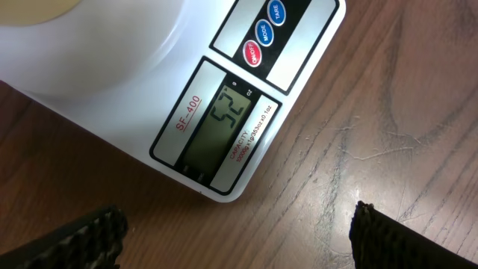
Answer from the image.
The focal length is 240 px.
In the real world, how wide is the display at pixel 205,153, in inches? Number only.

0.8

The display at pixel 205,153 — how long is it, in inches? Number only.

2.1

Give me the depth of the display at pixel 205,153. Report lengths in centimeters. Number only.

14.8

